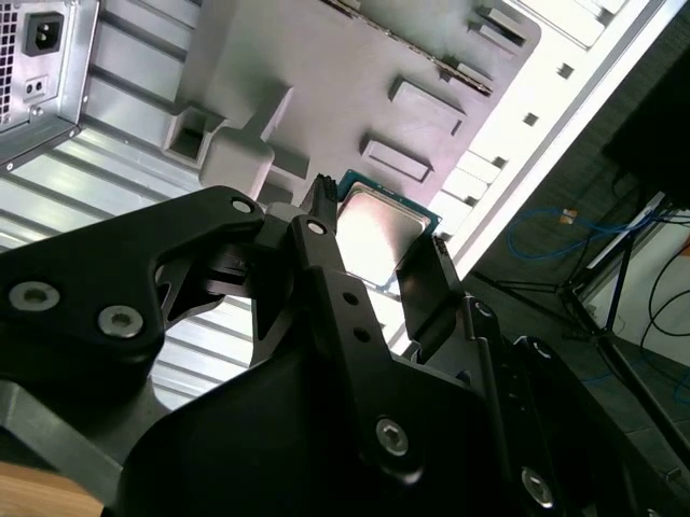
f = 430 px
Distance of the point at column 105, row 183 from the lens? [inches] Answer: Somewhere near 14.2 in.
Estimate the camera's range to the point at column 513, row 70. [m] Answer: Around 0.307 m.
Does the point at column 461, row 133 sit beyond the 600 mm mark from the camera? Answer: no
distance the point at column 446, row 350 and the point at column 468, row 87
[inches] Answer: ~10.0 in
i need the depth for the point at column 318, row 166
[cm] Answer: Close to 34.6 cm.
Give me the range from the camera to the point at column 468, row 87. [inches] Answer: It's roughly 12.2 in from the lens.
